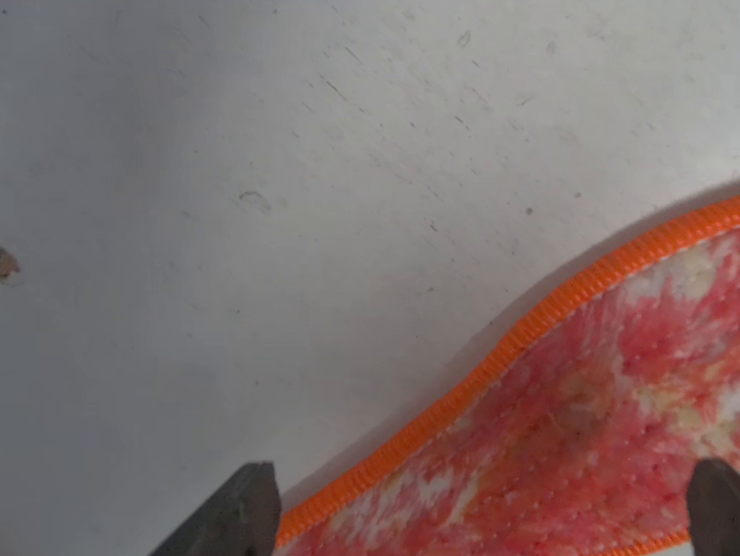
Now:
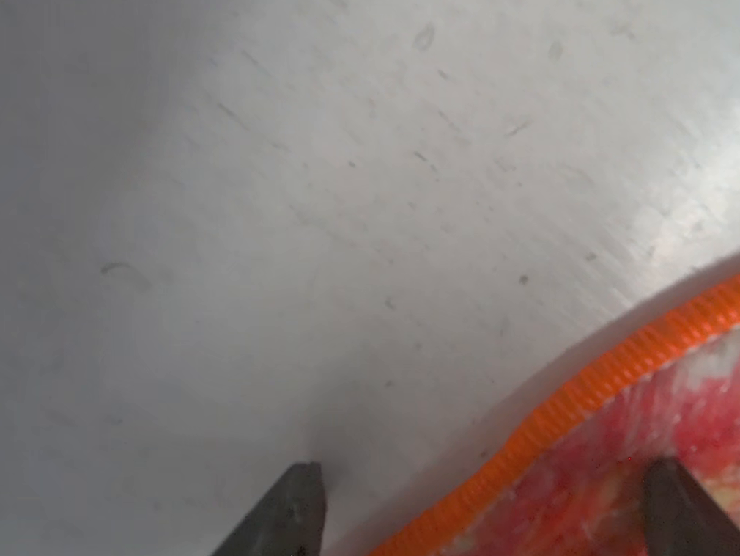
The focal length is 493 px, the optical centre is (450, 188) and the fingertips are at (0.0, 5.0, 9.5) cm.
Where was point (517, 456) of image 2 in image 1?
[504, 354]
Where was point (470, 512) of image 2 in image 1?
[469, 397]
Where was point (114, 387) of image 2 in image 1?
[237, 285]
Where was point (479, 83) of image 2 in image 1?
[499, 70]
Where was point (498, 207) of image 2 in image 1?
[511, 157]
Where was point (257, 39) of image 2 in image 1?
[355, 40]
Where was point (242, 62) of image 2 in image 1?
[345, 54]
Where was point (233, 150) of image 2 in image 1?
[334, 113]
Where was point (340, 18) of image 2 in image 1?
[409, 26]
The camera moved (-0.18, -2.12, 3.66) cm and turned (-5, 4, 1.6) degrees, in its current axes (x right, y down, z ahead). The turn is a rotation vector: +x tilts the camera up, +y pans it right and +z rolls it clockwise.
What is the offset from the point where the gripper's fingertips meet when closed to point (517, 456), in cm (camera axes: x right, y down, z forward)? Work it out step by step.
Same point in image 1: (504, 354)
Lens distortion: small
Corrected for the turn = (504, 354) rotated by (5, -4, -1.6) degrees = (472, 306)
Disparity in y = 306 − 456 = -150 px
Pixels from centre = 306 − 188 = 118 px
Depth = (focal length × move down − pixels from centre × move ahead) / disparity = (493 × (-2.12) − 118 × 3.66) / (-150) = (-1045.16 − 431.88) / (-150) = -1477.04 / (-150) = 9.8 cm
Right of the camera ≈ 1.3 cm
Down from the camera ≈ 5.0 cm
From the fingertips = (right, down, depth) − fingertips = (1.3, 5.0, 9.8) − (0.0, 5.0, 9.5) = (1.3, 0.0, 0.3) cm
Is that point where the fingertips would close? yes
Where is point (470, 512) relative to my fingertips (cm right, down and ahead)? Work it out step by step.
Same point in image 1: (469, 397)
Lens distortion: small
Corrected for the turn = (469, 397) rotated by (5, -4, -1.6) degrees = (440, 348)
Disparity in y = 348 − 512 = -164 px
Pixels from centre = 348 − 188 = 160 px
Depth = (focal length × move down − pixels from centre × move ahead) / disparity = (493 × (-2.12) − 160 × 3.66) / (-164) = (-1045.16 − 585.6) / (-164) = -1630.76 / (-164) = 9.9 cm
Right of the camera ≈ 0.4 cm
Down from the camera ≈ 6.0 cm
From the fingertips = (right, down, depth) − fingertips = (0.4, 6.0, 9.9) − (0.0, 5.0, 9.5) = (0.4, 1.0, 0.4) cm
Is that point where the fingertips would close? maybe
